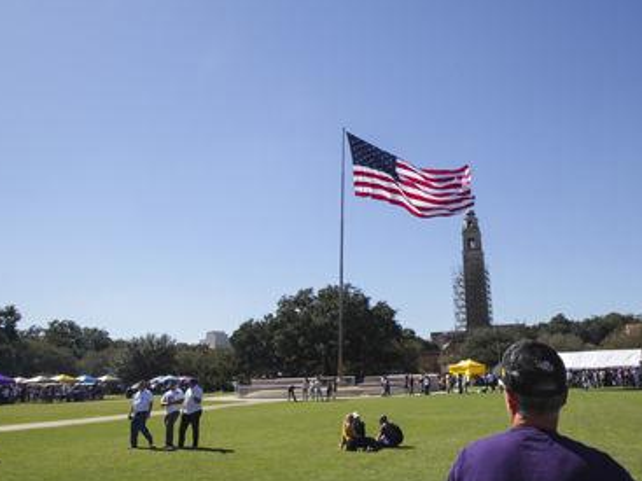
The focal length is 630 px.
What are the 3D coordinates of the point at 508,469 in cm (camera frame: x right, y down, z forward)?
(73, 88, 243)

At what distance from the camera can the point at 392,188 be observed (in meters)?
32.7

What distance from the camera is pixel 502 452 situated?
2495 millimetres

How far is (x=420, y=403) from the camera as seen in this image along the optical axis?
3989 centimetres

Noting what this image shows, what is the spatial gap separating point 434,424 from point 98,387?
194 ft

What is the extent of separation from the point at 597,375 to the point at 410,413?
34062 mm

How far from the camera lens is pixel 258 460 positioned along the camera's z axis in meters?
15.6

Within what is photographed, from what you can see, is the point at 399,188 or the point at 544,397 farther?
the point at 399,188

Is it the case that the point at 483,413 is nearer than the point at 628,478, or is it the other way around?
the point at 628,478

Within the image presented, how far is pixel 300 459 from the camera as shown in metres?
15.7

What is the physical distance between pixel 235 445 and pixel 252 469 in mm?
5533

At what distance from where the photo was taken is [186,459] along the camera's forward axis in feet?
54.5

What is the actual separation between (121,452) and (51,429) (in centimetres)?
1157

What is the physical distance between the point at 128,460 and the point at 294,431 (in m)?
7.86

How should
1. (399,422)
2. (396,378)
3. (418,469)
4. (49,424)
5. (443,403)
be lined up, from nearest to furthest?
(418,469)
(399,422)
(49,424)
(443,403)
(396,378)

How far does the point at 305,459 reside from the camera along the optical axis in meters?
15.7

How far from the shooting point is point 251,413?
117 feet

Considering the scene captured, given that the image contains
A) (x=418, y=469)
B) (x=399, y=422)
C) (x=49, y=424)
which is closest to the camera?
(x=418, y=469)

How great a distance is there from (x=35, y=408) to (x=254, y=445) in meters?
39.3

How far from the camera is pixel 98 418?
3515cm

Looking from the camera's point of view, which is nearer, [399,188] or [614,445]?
[614,445]

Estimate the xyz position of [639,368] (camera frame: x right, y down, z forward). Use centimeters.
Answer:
(2728, 1098, 5195)

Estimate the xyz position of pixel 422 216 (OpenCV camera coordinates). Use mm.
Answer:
(5168, -1215, 31087)
